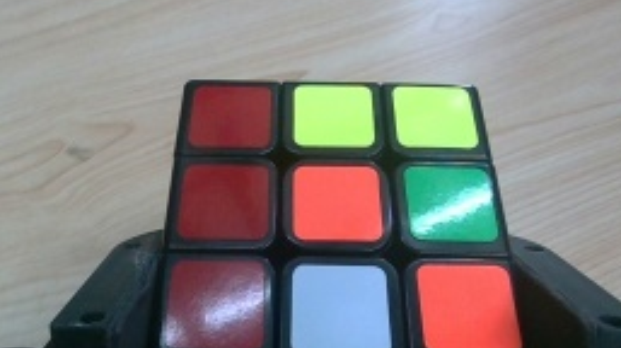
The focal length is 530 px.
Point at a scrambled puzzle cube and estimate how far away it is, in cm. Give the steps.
Pixel: (334, 240)
Endpoints: (165, 257), (508, 257)
Apparent size = 508 - 165 = 343 px
Physical size ≈ 5.7 cm
Distance = focal length × physical size / apparent size = 530 × 5.7 / 343 = 8.8 cm
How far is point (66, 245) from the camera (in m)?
0.169
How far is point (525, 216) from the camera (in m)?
0.182
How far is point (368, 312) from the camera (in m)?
0.082
